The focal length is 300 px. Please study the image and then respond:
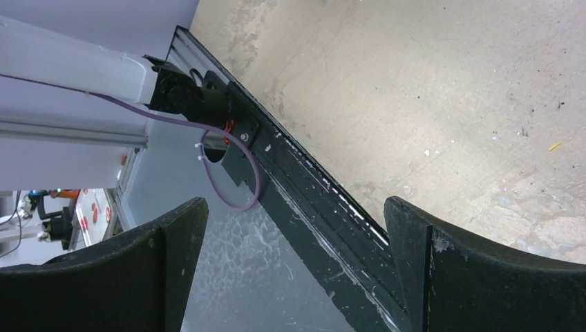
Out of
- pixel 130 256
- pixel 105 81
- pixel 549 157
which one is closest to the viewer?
pixel 130 256

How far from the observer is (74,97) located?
2.084 ft

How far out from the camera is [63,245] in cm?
148.9

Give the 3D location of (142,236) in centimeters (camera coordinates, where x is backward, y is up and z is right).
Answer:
(-9.3, -2.1, -4.9)

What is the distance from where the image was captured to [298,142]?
43.0cm

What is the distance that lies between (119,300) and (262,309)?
1.406 feet

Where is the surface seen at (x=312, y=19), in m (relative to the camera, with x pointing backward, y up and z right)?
(-0.418, 0.211, 0.019)

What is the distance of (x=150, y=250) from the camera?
0.093m

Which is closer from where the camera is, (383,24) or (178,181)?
(383,24)

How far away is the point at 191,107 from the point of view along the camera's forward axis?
0.453 m

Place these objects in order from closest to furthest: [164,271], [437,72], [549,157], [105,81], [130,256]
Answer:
[130,256], [164,271], [549,157], [437,72], [105,81]

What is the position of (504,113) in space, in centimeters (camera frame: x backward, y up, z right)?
(-26.5, 5.0, 18.4)

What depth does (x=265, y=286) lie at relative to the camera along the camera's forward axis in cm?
46.2

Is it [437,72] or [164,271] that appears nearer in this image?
[164,271]

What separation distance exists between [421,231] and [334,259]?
0.286 m

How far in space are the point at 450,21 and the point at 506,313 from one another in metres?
0.313

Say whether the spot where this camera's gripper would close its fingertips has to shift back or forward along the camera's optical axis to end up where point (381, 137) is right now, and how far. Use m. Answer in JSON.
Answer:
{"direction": "forward", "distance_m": 0.194}

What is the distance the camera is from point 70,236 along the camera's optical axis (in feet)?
4.649

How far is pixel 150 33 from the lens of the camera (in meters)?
0.654

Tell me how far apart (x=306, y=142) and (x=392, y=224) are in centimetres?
29.2

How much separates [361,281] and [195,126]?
0.345m

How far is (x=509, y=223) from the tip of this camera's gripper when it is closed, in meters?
0.221

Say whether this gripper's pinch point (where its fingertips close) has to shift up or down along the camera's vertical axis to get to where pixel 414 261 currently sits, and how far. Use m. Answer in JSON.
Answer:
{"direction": "down", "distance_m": 0.018}

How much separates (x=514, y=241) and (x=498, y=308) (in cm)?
24.3

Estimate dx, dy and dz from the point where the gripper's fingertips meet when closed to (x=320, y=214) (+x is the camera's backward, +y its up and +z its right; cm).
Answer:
(-24.7, -4.3, 3.1)

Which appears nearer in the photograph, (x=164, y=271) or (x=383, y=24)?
(x=164, y=271)

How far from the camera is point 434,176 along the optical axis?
30.4cm
